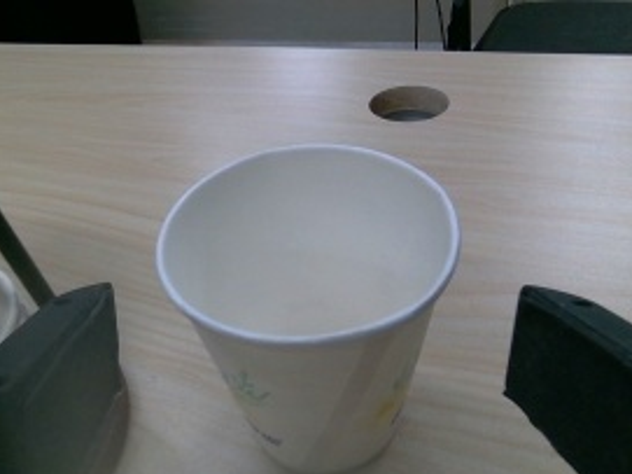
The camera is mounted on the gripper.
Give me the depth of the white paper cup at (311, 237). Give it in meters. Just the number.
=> 0.16
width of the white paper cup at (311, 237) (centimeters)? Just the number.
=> 7
